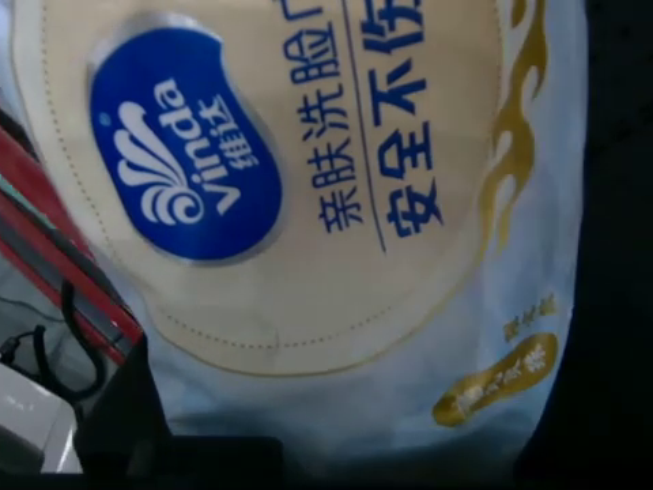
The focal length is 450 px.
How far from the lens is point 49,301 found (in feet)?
3.49

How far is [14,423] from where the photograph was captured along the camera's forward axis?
855mm

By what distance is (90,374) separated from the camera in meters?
1.05

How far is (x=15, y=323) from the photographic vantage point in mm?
1025

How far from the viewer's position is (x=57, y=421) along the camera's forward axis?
91.1 cm

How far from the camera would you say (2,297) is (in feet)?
3.39

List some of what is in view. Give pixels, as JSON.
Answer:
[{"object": "held pack", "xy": [320, 204]}]
